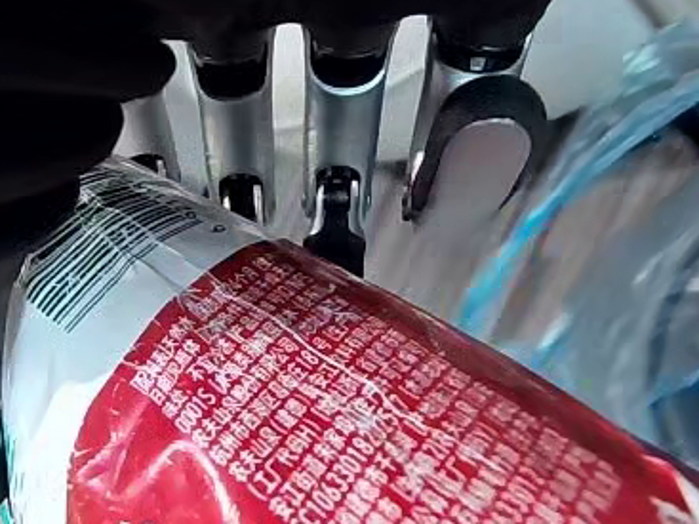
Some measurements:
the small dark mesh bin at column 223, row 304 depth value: not in this picture
the surface at column 242, row 67 distance to camera: 113mm
red label position in the image: column 391, row 519
distance camera to the surface at column 208, row 382: 66mm
